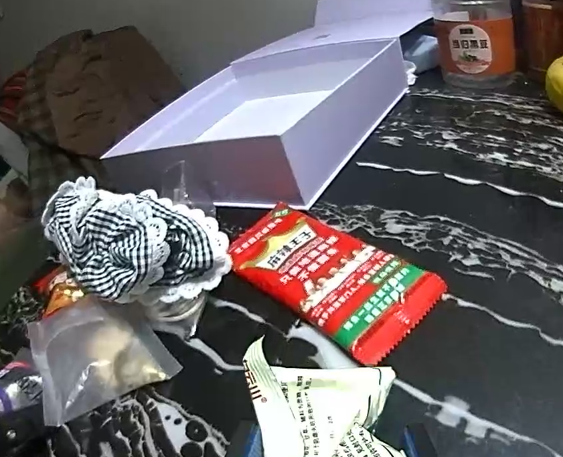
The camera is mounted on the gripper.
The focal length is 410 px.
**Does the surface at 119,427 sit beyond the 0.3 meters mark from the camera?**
no

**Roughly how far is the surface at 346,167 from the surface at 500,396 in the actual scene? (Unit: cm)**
The real-world distance between the surface at 346,167 and the surface at 500,396 is approximately 21.1 centimeters.

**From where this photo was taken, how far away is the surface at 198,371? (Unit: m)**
The surface at 198,371 has a depth from the camera of 0.197 meters.

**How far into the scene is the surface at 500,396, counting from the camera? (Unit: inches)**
The surface at 500,396 has a depth from the camera of 5.2 inches.

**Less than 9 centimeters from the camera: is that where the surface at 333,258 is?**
no

